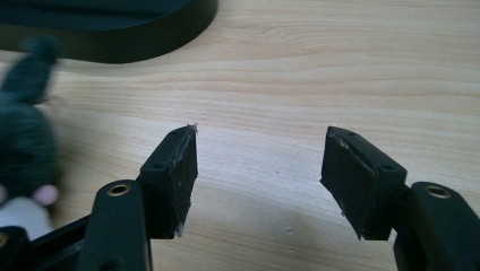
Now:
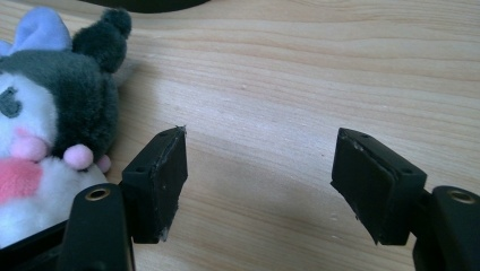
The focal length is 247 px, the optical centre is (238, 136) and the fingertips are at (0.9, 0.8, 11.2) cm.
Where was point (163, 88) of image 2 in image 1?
[131, 124]
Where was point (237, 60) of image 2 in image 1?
[198, 95]
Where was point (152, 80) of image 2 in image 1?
[121, 118]
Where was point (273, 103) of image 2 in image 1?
[230, 129]
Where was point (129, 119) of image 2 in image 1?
[98, 153]
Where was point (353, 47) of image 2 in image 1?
[303, 76]
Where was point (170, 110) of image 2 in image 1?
[136, 142]
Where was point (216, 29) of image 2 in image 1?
[181, 71]
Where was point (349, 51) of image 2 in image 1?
[299, 79]
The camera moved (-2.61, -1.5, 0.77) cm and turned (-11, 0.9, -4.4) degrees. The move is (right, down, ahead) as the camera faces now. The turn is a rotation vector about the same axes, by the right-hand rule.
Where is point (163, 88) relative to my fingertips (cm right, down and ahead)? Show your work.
In image 1: (131, 124)
Lens distortion: small
Without the rotation = (131, 124) rotated by (11, -0.9, 4.4) degrees = (126, 66)
Disparity in x = 126 - 163 = -37 px
Pixels from centre = 126 - 238 = -112 px
Depth = (focal length * move right - pixels from centre * move ahead) / disparity = (247 * (-2.61) - (-112) * 0.77) / (-37) = (-644.67 - (-86.24)) / (-37) = -558.43 / (-37) = 15.1 cm
Right of the camera = (x - centre x) * depth / focal length = (163 - 238) * 15.1 / 247 = -4.6 cm
Down from the camera = (y - centre y) * depth / focal length = (88 - 136) * 15.1 / 247 = -2.9 cm
Offset = (right, down, depth) - fingertips = (-4.6, -2.9, 15.1) - (0.9, 0.8, 11.2) = (-5.5, -3.7, 3.9) cm
Would closing now pinch that exact spot? no
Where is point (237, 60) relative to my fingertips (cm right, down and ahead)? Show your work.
In image 1: (198, 95)
Lens distortion: small
Without the rotation = (198, 95) rotated by (11, -0.9, 4.4) degrees = (197, 41)
Disparity in x = 197 - 237 = -40 px
Pixels from centre = 197 - 238 = -41 px
Depth = (focal length * move right - pixels from centre * move ahead) / disparity = (247 * (-2.61) - (-41) * 0.77) / (-40) = (-644.67 - (-31.57)) / (-40) = -613.1 / (-40) = 15.3 cm
Right of the camera = (x - centre x) * depth / focal length = (237 - 238) * 15.3 / 247 = -0.1 cm
Down from the camera = (y - centre y) * depth / focal length = (60 - 136) * 15.3 / 247 = -4.7 cm
Offset = (right, down, depth) - fingertips = (-0.1, -4.7, 15.3) - (0.9, 0.8, 11.2) = (-1.0, -5.5, 4.1) cm
Would closing now pinch that exact spot? no
